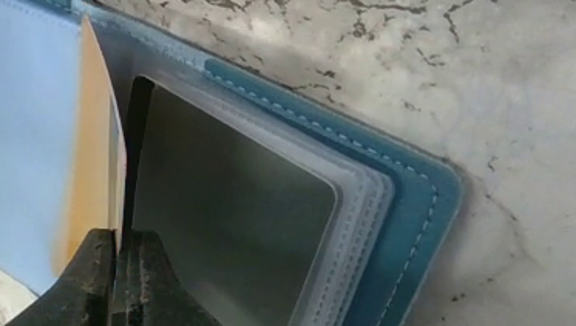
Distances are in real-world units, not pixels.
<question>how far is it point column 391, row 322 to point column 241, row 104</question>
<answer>Roughly 5.3 centimetres.</answer>
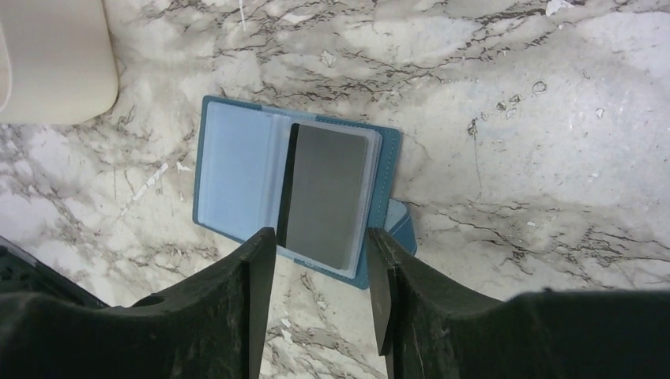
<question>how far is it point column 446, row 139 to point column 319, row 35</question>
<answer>Roughly 10.4 centimetres.</answer>
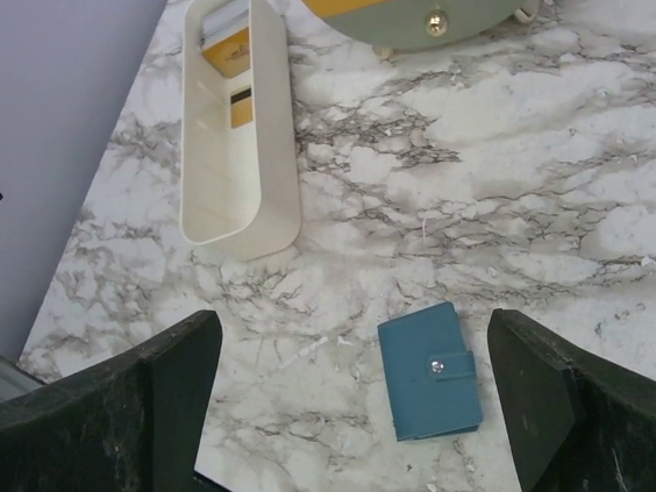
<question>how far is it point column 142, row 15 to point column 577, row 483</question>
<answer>Roughly 92.1 centimetres.</answer>
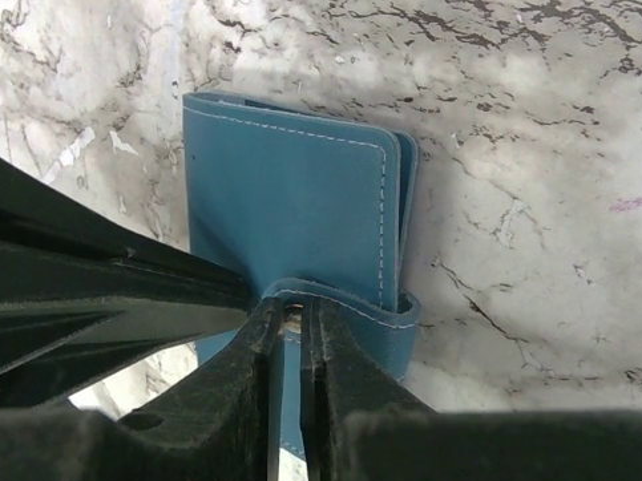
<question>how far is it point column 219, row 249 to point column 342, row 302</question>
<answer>Roughly 4.6 centimetres.</answer>
